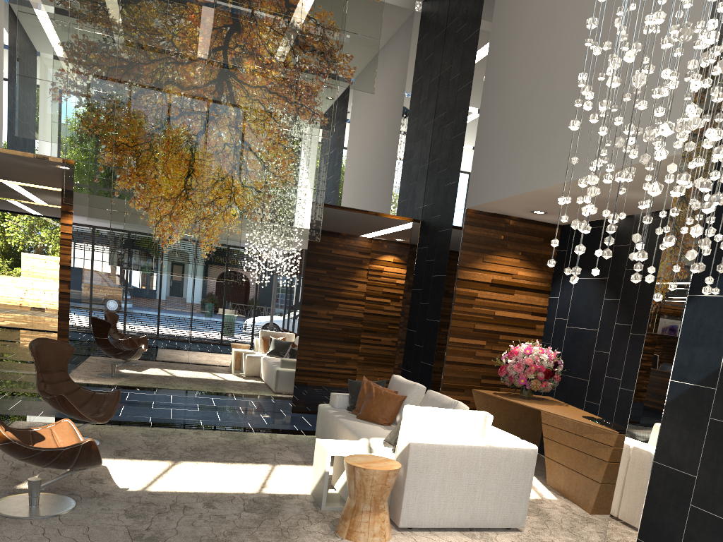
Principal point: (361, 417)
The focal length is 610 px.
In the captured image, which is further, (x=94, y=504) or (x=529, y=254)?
(x=529, y=254)

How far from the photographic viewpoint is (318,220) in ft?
23.1

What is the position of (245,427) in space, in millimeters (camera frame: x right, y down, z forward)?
(-1363, 119, 7143)

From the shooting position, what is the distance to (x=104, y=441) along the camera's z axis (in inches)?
227

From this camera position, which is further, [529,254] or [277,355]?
[277,355]

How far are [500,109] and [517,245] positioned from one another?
1.55 meters

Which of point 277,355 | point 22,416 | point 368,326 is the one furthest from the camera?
point 368,326

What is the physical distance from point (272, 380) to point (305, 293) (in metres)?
3.30

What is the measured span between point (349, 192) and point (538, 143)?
9.64 feet

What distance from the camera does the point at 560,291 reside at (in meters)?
7.37

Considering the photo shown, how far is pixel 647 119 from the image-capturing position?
4385 mm

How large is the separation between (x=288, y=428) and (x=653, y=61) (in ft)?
16.4

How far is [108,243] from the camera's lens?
7.28 metres

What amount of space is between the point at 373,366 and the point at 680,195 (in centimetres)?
949

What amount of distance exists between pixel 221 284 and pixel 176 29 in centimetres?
273

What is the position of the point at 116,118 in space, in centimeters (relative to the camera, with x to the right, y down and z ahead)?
(-251, -306, 624)

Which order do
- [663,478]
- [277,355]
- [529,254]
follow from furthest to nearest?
[277,355], [529,254], [663,478]

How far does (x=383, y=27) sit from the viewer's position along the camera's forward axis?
7.68 m

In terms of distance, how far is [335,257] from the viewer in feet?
36.1

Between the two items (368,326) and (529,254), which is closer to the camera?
(529,254)

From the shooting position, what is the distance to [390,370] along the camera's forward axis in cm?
1176

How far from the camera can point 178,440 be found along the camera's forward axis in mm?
6124

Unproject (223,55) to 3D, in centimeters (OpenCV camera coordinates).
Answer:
(-145, -381, 640)
